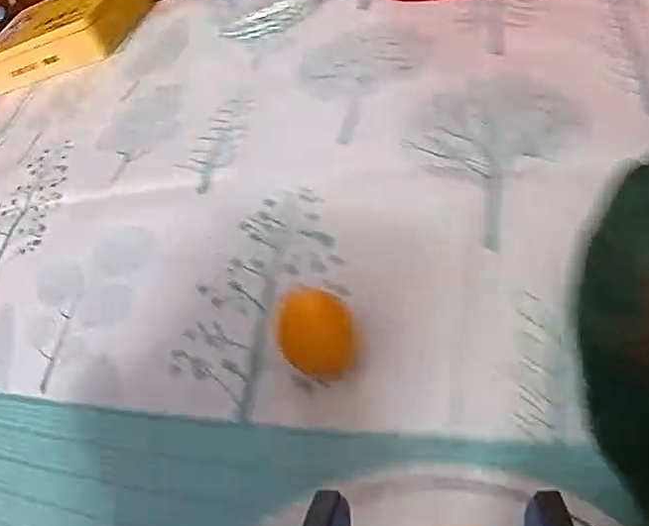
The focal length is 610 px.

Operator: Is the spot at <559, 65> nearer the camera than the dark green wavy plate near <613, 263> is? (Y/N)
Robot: N
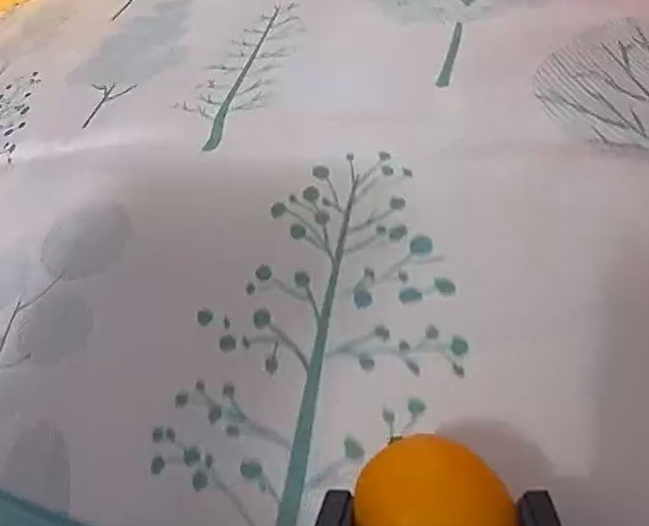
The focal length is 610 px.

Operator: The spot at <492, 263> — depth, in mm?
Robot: 156 mm
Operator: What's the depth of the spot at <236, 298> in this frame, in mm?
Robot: 175 mm
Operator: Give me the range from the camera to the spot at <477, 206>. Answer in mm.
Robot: 168 mm
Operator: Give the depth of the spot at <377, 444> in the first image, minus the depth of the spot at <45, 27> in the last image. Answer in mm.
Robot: -133 mm
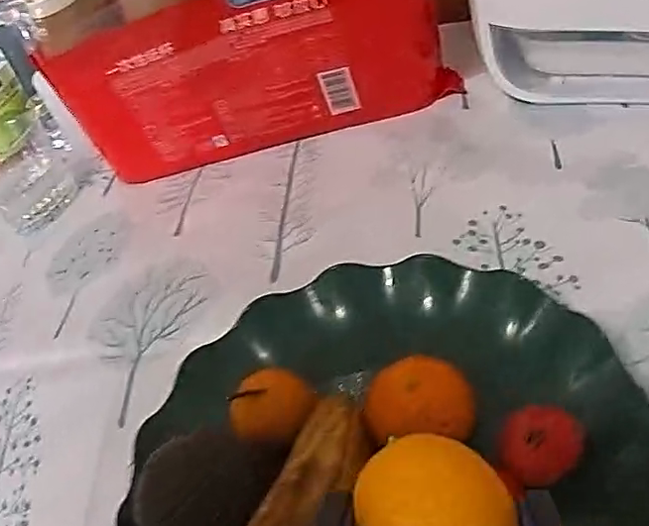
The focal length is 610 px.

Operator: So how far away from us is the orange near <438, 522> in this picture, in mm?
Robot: 100 mm
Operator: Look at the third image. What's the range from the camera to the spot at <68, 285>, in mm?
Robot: 440 mm
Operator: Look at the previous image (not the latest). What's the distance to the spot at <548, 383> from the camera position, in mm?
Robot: 133 mm
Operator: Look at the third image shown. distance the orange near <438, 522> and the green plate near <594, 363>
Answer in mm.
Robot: 169 mm
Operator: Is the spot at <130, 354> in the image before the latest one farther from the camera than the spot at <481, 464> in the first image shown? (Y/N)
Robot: N
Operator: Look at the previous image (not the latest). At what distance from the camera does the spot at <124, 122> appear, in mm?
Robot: 247 mm
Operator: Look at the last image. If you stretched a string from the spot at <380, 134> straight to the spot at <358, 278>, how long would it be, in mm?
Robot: 169 mm
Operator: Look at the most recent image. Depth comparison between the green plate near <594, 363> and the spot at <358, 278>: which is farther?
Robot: The spot at <358, 278>
